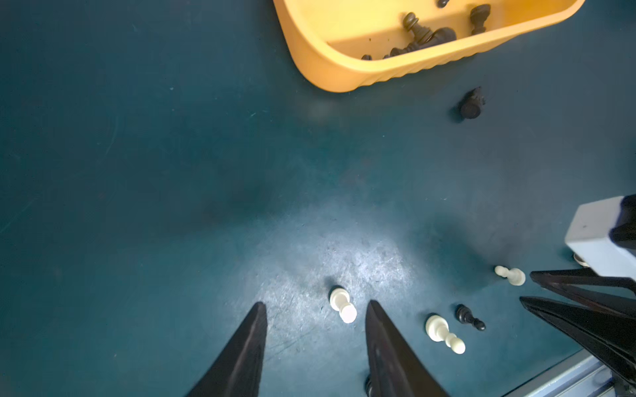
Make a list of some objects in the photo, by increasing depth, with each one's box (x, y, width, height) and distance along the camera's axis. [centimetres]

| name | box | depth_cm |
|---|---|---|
| white chess piece | [329, 288, 28, 36] | 18.3 |
| black chess piece | [389, 27, 67, 30] | 18.8 |
| yellow plastic bin | [274, 0, 311, 92] | 18.8 |
| black chess piece | [403, 12, 30, 33] | 19.6 |
| white chess piece | [425, 315, 40, 39] | 20.5 |
| black chess piece | [459, 87, 26, 32] | 20.7 |
| black chess piece | [470, 4, 21, 31] | 20.7 |
| black chess piece | [455, 304, 31, 27] | 21.4 |
| white chess piece | [495, 266, 31, 20] | 22.5 |

